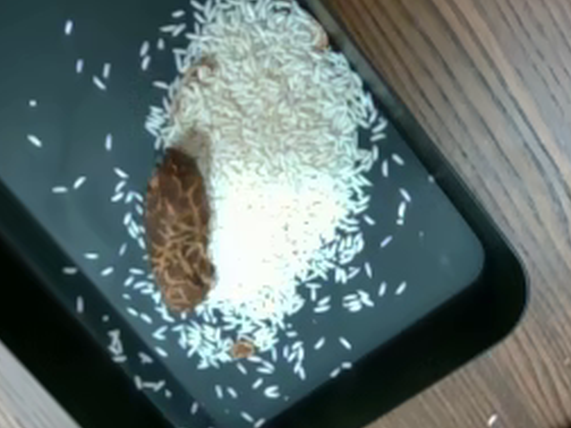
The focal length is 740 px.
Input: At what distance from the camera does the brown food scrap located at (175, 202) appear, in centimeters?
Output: It's roughly 29.1cm from the lens.
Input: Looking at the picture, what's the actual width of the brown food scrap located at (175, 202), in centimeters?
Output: The brown food scrap located at (175, 202): about 2.5cm.
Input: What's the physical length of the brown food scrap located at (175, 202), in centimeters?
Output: I'd put the brown food scrap located at (175, 202) at 6.7cm.
